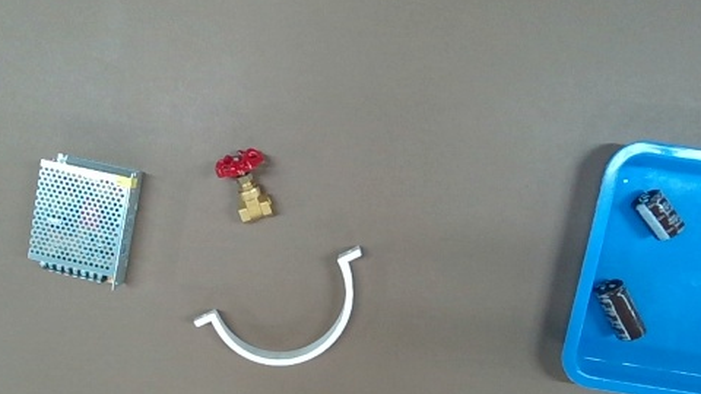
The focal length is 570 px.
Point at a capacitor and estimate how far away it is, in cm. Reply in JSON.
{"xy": [612, 295], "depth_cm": 58.9}
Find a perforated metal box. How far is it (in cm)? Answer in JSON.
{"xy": [86, 197], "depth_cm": 59.5}
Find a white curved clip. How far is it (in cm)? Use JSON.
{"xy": [272, 358], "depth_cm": 63.0}
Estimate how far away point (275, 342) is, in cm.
64.6
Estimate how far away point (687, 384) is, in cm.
61.3
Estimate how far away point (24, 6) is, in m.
0.60
